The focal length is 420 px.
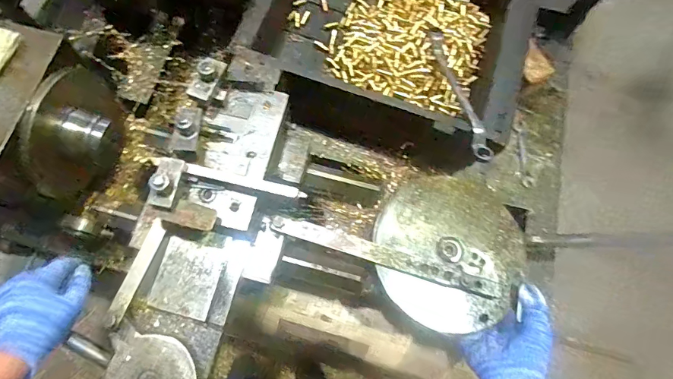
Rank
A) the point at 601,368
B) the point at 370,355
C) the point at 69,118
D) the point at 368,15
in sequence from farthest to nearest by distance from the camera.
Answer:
1. the point at 601,368
2. the point at 368,15
3. the point at 370,355
4. the point at 69,118

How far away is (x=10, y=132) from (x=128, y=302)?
215mm

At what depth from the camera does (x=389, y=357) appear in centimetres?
63.1

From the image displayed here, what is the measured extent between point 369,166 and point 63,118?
0.464 m

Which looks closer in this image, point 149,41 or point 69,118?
point 69,118

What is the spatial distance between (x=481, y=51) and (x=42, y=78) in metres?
0.645

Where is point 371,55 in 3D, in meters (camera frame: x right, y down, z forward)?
(0.057, -0.228, 0.720)

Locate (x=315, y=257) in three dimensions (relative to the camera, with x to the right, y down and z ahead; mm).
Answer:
(-29, 90, 567)

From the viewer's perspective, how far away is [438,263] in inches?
20.95

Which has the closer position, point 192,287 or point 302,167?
point 192,287

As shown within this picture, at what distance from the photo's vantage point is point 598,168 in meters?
1.898

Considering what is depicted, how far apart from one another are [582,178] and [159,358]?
193.6cm

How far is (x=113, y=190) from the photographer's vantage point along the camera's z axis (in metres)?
0.566

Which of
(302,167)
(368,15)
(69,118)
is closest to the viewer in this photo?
(69,118)

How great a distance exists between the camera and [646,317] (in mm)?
1437

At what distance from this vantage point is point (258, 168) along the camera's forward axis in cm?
49.8

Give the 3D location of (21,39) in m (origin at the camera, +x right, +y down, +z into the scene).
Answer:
(-0.323, -0.153, 0.403)

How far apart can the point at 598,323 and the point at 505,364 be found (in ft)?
4.033

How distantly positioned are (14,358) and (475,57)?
2.463 ft

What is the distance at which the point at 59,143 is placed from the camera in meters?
0.433

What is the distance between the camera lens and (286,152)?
0.565 m

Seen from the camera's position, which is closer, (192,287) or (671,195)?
(192,287)

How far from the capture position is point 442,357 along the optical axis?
61.8 cm
